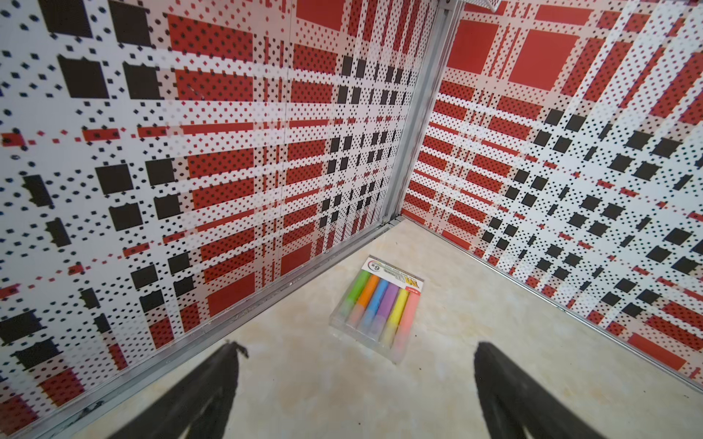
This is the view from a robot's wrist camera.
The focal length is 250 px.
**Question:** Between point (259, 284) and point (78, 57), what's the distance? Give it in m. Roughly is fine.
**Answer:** 0.31 m

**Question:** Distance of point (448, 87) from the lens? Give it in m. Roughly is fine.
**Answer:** 0.49 m

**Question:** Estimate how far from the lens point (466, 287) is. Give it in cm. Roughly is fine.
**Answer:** 44 cm

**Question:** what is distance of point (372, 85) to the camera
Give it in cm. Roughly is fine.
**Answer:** 39 cm

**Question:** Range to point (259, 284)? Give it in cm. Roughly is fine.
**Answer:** 40 cm

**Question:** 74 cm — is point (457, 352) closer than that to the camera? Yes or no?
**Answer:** yes

